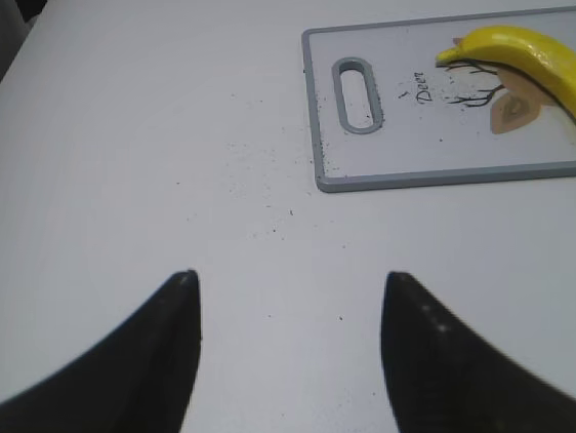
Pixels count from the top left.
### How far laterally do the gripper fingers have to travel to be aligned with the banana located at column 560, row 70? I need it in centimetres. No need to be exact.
right by 24

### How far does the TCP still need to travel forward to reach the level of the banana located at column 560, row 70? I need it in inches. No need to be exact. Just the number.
14

